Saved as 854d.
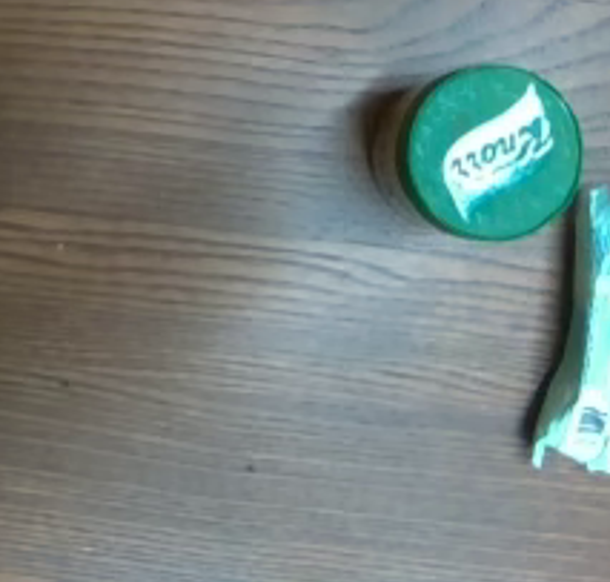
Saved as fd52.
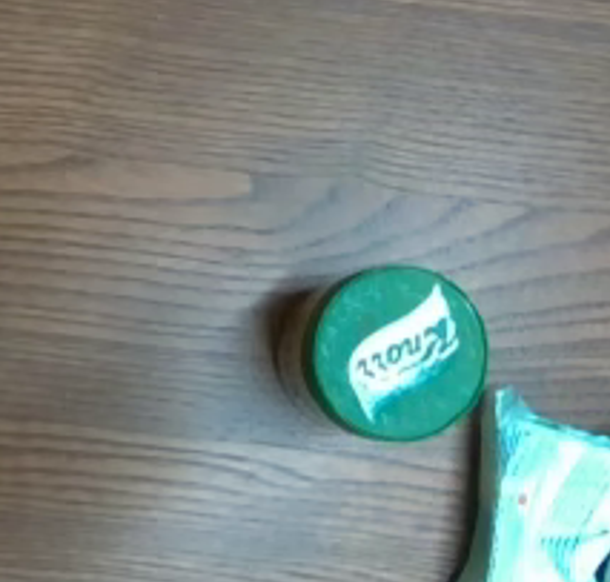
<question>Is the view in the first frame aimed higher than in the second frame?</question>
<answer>no</answer>
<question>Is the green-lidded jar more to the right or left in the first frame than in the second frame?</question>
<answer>right</answer>
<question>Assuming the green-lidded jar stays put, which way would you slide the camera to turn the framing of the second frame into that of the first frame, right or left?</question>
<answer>left</answer>
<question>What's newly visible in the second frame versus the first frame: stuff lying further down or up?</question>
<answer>up</answer>
